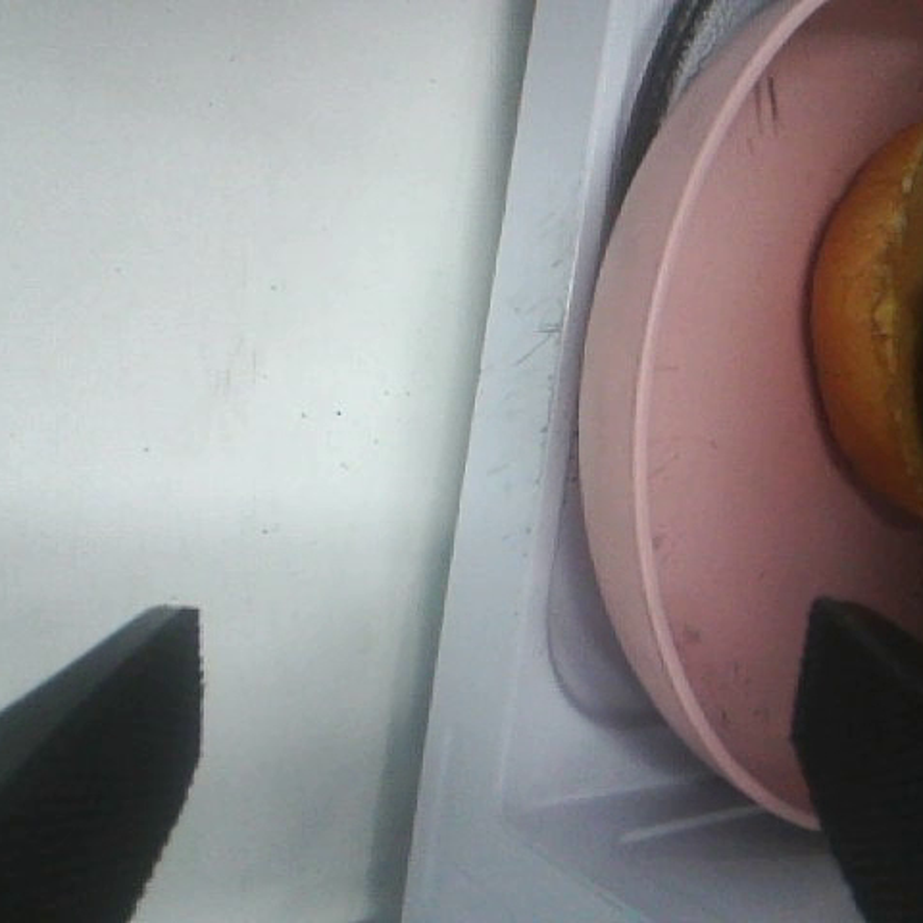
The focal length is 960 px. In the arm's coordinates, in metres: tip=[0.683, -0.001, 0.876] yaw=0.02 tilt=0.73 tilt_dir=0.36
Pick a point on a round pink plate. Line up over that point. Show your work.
Round pink plate: at (729, 518)
Where the gripper would land: (150, 514)
Offset right in the image ≈ 0.122 m
Offset up in the image ≈ -0.008 m
Image right, in the arm's axes = (cos(yaw), sin(yaw)) = (cos(0.02), sin(0.02)) = (1.000, 0.020)
Image up, in the arm's axes = (-sin(yaw), cos(yaw)) = (-0.020, 1.000)
Move = offset right · image right + offset up · image up = 0.122 · (1.000, 0.020) + (-0.008) · (-0.020, 1.000) = (0.122, -0.006) m
New position = tip + move = (0.683, -0.001) + (0.122, -0.006) = (0.805, -0.007) m
Length of the move = √(0.122² + (-0.006)²) = 0.122 m
Lined up already (within 0.02 m)? 0.122 ≥ 0.02, so no
